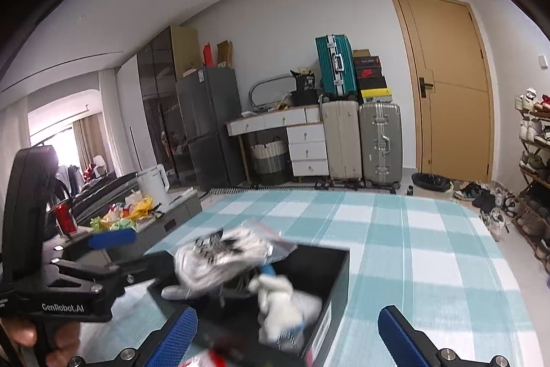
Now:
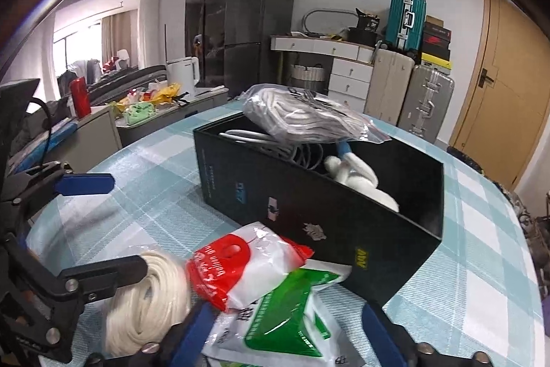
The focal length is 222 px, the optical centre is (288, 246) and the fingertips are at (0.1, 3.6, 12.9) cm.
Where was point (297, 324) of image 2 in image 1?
out of view
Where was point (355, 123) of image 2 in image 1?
[257, 250]
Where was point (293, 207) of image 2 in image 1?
[218, 340]
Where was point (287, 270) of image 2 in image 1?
out of view
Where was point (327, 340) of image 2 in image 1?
out of view
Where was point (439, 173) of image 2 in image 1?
[343, 259]
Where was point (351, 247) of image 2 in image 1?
[261, 361]
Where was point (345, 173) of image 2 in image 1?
[263, 292]
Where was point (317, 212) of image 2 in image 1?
[234, 342]
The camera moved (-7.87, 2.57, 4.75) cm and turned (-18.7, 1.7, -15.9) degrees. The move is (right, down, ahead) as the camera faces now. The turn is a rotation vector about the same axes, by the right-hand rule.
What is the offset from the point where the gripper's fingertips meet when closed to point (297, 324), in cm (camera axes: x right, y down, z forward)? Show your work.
Match in image 1: out of view, so can't triangulate
Estimated depth ≈ 9.9 cm
Right of the camera = (x − centre x) × depth / focal length = (297 − 288) × 9.9 / 222 = 0.4 cm
Down from the camera = (y − centre y) × depth / focal length = (324 − 246) × 9.9 / 222 = 3.5 cm
From the fingertips = (right, down, depth) − fingertips = (0.4, 3.5, 9.9) − (0.1, 3.6, 12.9) = (0.3, -0.1, -3.0) cm
Between the fingers? maybe
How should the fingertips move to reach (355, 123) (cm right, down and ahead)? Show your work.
Match in image 1: (257, 250)
Lens distortion: too large to triangulate
Estimated depth ≈ 14.3 cm
Right of the camera ≈ 5.1 cm
Down from the camera ≈ -9.3 cm
From the fingertips = (right, down, depth) − fingertips = (5.1, -9.3, 14.3) − (0.1, 3.6, 12.9) = (5.0, -12.9, 1.4) cm
Between the fingers? no
